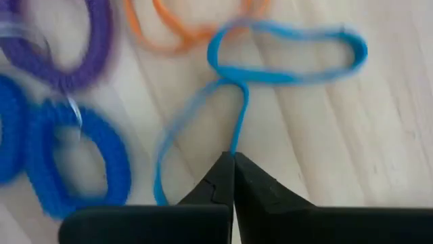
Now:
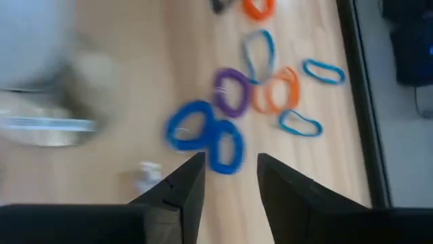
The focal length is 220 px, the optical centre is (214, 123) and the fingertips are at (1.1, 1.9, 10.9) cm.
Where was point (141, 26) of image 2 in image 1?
out of view
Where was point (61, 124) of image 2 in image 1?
out of view
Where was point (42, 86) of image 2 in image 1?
out of view
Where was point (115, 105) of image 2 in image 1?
out of view
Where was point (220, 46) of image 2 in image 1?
out of view
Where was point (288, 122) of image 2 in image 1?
[249, 58]
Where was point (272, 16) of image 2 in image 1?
out of view
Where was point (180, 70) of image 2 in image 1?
out of view
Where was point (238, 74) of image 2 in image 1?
out of view
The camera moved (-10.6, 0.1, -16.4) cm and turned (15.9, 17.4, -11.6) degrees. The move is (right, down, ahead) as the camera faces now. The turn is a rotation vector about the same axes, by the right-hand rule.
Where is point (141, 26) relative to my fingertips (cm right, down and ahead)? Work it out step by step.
Same point in image 1: out of view, so can't triangulate
Depth ≈ 21.5 cm
Right of the camera = (x − centre x) × depth / focal length = (141 − 214) × 21.5 / 220 = -7.1 cm
Down from the camera = (y − centre y) × depth / focal length = (26 − 123) × 21.5 / 220 = -9.5 cm
Offset = (right, down, depth) − fingertips = (-7.1, -9.5, 21.5) − (1.1, 1.9, 10.9) = (-8.2, -11.4, 10.6) cm
Between the fingers? no
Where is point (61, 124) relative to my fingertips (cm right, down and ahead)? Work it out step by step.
Same point in image 1: out of view, so can't triangulate
Depth ≈ 16.8 cm
Right of the camera = (x − centre x) × depth / focal length = (61 − 214) × 16.8 / 220 = -11.7 cm
Down from the camera = (y − centre y) × depth / focal length = (124 − 123) × 16.8 / 220 = 0.1 cm
Offset = (right, down, depth) − fingertips = (-11.7, 0.1, 16.8) − (1.1, 1.9, 10.9) = (-12.8, -1.8, 5.9) cm
Between the fingers? no
